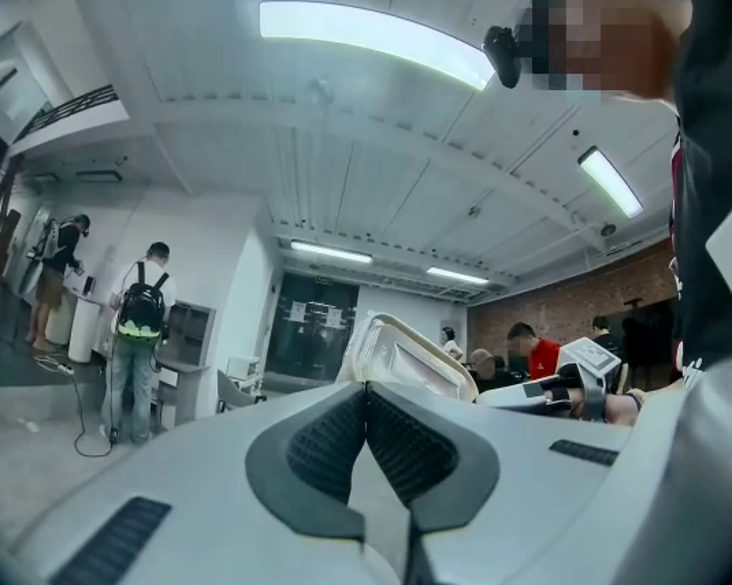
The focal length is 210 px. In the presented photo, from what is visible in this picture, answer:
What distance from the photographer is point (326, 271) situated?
5.164 meters

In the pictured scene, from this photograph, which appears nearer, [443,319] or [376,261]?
[376,261]

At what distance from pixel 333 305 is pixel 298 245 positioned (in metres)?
2.635

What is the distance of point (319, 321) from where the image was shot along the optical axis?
5.446 meters

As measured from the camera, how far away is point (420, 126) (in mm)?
1602

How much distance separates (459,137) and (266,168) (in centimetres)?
231.3

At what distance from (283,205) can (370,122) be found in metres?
1.999

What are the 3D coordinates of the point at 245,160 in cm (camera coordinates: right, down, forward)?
(-153.4, -165.8, 212.5)

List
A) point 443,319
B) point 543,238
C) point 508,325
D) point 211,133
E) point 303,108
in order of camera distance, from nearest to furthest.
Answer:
point 303,108 → point 211,133 → point 543,238 → point 508,325 → point 443,319

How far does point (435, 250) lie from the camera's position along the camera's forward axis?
3973 mm

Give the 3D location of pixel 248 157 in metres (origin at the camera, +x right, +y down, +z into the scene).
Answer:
(-1.472, -1.661, 2.084)

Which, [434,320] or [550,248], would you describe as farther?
[434,320]

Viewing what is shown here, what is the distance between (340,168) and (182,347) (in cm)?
287.5

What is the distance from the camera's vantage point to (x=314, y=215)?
3.264 metres

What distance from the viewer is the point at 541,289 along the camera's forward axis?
3995 mm

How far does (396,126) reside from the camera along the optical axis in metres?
1.633

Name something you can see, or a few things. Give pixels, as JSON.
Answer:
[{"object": "container", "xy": [409, 357]}]

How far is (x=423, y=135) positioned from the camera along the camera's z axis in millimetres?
1690
